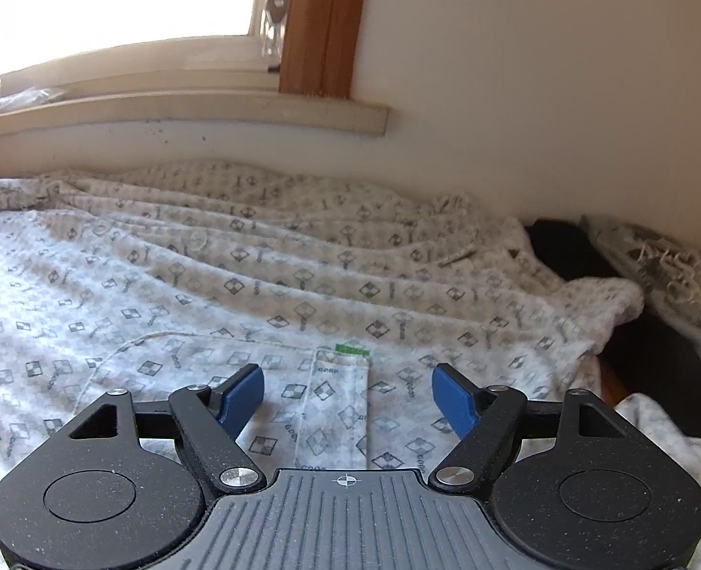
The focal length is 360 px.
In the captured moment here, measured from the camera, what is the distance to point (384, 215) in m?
0.312

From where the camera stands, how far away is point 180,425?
7.1 cm

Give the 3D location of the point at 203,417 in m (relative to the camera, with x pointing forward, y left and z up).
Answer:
(0.075, 0.033, -0.030)

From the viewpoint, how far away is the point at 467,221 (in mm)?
336

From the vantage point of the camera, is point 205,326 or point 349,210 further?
point 349,210

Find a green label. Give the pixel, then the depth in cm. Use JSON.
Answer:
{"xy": [350, 350], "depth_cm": 19.0}

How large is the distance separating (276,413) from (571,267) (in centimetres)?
28.8

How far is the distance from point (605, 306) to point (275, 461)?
8.99 inches

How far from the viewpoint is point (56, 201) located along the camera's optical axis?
297mm

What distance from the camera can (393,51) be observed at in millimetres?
316

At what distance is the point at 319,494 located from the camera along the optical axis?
0.051 metres

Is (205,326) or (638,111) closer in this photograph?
(205,326)

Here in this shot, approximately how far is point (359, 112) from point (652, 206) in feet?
1.314

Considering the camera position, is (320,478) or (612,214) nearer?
(320,478)

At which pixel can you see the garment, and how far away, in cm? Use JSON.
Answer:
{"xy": [193, 268], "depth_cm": 22.0}

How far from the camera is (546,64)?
11.88 inches

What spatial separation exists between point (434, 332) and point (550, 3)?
1.219ft

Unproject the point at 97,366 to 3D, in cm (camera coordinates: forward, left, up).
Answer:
(14.3, 12.1, -3.9)

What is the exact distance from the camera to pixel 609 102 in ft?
1.017
